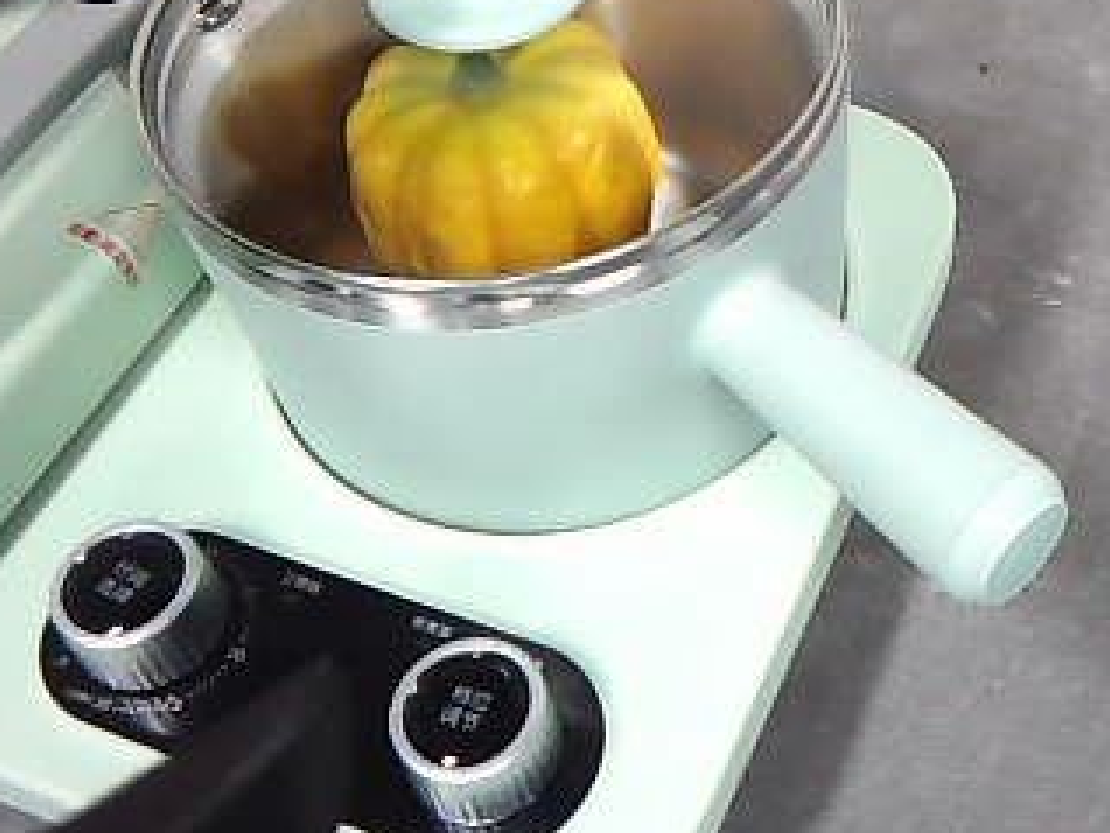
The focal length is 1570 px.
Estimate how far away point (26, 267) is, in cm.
38.5
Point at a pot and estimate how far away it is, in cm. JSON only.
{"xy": [569, 393], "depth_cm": 33.2}
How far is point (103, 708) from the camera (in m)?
0.35
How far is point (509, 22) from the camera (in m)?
0.33
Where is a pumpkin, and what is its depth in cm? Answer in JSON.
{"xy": [498, 162], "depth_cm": 38.4}
